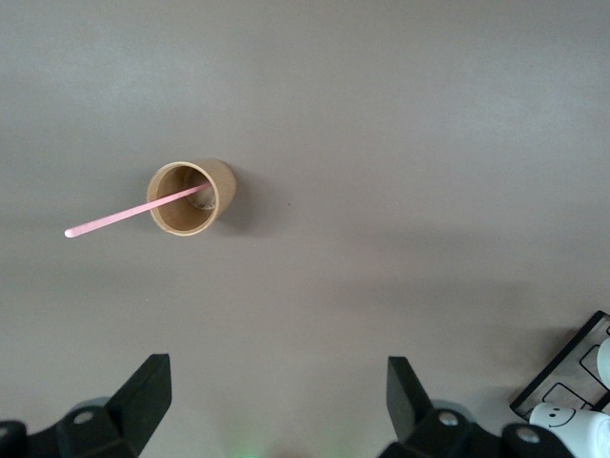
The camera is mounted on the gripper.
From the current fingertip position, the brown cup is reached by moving 141 millimetres to the left, 41 millimetres up and 312 millimetres forward.
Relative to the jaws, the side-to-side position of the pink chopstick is 178 millimetres to the left.
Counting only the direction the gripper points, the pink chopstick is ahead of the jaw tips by 164 millimetres.
